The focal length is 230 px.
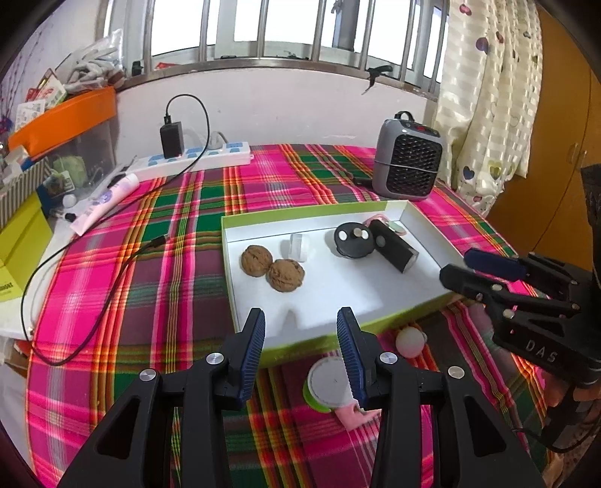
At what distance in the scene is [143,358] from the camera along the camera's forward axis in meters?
0.143

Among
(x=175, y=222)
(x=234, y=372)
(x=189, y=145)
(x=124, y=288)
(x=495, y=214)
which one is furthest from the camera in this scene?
(x=495, y=214)

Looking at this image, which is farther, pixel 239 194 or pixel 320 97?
pixel 320 97

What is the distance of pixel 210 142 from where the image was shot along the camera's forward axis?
1.288ft

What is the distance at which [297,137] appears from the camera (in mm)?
561

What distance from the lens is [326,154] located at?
48.3 cm

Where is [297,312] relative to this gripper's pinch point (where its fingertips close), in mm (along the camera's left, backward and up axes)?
(2, -61, -14)

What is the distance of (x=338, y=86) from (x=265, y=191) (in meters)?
0.407

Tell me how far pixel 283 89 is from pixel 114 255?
510 mm

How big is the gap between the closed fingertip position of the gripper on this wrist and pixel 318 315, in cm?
6.5

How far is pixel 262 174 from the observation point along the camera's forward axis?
14.86 inches

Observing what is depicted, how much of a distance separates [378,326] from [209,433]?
142 mm

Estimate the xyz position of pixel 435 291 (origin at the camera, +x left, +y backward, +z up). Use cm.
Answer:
(-14.7, -21.9, -4.0)

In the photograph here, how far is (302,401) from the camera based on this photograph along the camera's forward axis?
0.140 m

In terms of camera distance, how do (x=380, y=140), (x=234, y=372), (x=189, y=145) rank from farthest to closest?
(x=189, y=145) → (x=380, y=140) → (x=234, y=372)

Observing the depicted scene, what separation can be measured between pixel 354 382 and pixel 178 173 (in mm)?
429

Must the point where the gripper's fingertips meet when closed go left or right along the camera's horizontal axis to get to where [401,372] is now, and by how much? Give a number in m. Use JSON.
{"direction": "right", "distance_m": 0.035}

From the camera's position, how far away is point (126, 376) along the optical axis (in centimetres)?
12.7

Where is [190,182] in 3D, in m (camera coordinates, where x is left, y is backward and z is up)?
(0.186, -0.347, 0.123)

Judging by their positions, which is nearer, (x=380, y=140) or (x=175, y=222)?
(x=175, y=222)

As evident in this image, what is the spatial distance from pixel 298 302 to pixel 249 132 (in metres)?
0.490

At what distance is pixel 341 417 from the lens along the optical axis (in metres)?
0.122

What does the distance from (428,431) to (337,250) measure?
195 millimetres

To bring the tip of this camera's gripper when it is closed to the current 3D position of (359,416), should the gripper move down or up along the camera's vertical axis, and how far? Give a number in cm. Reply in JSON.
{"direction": "down", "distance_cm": 6.8}

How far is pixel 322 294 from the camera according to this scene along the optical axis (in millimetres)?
208

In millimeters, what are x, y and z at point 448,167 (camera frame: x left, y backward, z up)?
(-517, -647, 305)

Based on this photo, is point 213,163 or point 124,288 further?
point 213,163
